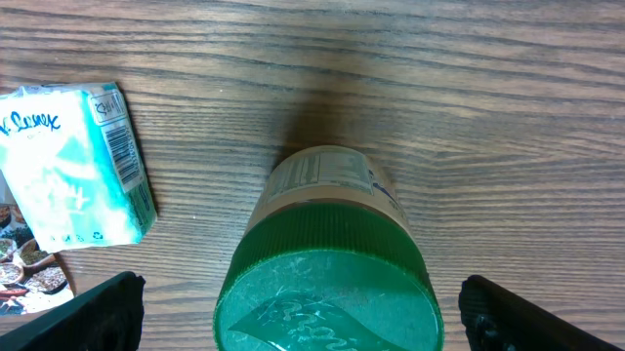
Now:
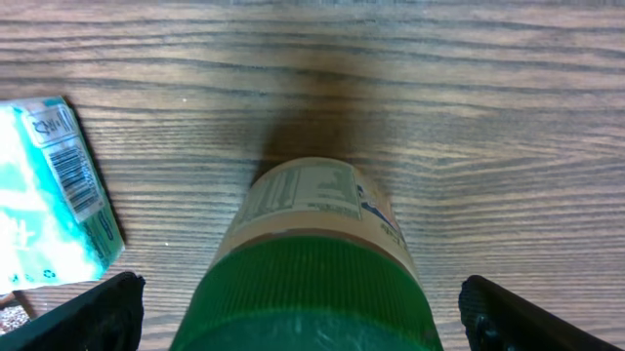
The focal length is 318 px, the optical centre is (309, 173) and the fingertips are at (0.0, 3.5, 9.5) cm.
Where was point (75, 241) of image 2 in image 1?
[121, 208]
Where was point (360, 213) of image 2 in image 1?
[372, 190]
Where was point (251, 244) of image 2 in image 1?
[286, 208]
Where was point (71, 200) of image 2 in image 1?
[120, 172]
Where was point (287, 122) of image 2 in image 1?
[308, 114]
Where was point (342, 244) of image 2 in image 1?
[360, 211]
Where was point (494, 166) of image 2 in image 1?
[485, 160]
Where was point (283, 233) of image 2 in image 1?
[313, 201]
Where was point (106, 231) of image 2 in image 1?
[145, 202]
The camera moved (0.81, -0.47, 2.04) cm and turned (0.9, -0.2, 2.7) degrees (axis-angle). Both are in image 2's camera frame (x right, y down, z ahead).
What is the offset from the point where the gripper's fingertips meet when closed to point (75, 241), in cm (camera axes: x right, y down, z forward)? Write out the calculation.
Same point in image 1: (121, 208)
Lens distortion: small
Without the rotation = (121, 208) rotated by (-0.9, 0.2, -2.7) degrees = (124, 222)
Disparity in x = 124 − 75 = 49 px
Pixels from centre = 124 − 309 = -185 px
Depth = (focal length × move right − pixels from centre × move ahead) / disparity = (318 × 0.81 − (-185) × 2.04) / 49 = (257.58 − (-377.4)) / 49 = 634.98 / 49 = 13.0 cm
Right of the camera = (x − centre x) × depth / focal length = (75 − 309) × 13.0 / 318 = -9.6 cm
Down from the camera = (y − centre y) × depth / focal length = (241 − 173) × 13.0 / 318 = 2.8 cm
Offset = (right, down, depth) − fingertips = (-9.6, 2.8, 13.0) − (0.0, 3.5, 9.5) = (-9.6, -0.7, 3.5) cm
Between the fingers? no
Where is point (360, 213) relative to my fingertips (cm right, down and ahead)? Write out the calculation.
Same point in image 1: (372, 190)
Lens distortion: small
Without the rotation = (372, 190) rotated by (-0.9, 0.2, -2.7) degrees = (374, 192)
Disparity in y = 192 − 213 = -21 px
Pixels from centre = 192 − 173 = 19 px
Depth = (focal length × move down − pixels from centre × move ahead) / disparity = (318 × (-0.47) − 19 × 2.04) / (-21) = (-149.46 − 38.76) / (-21) = -188.22 / (-21) = 9.0 cm
Right of the camera = (x − centre x) × depth / focal length = (360 − 309) × 9.0 / 318 = 1.4 cm
Down from the camera = (y − centre y) × depth / focal length = (213 − 173) × 9.0 / 318 = 1.1 cm
Offset = (right, down, depth) − fingertips = (1.4, 1.1, 9.0) − (0.0, 3.5, 9.5) = (1.4, -2.4, -0.5) cm
Between the fingers? no
